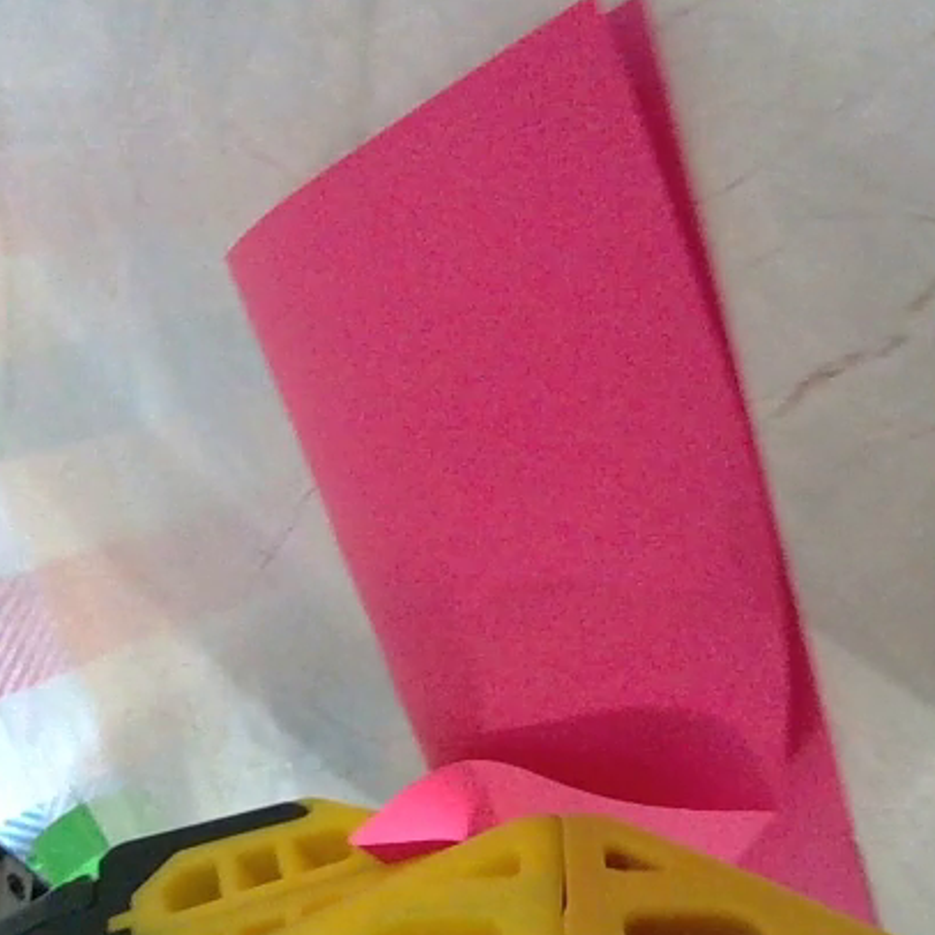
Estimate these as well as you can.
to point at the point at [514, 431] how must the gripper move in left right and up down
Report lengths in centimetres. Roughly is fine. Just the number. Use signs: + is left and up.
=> (1, 3)
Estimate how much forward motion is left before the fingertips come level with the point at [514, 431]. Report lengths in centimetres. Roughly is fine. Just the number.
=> 6
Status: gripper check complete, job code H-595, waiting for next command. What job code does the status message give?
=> The job code is H-595.
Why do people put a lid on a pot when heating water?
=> A lid keeps the heat in, so the water boils sooner.
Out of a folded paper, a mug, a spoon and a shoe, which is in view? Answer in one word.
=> Paper
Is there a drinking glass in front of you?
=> No, there is no drinking glass in view.
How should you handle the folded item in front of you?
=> Grip it gently and move it slowly so it doesn't crease or tear.
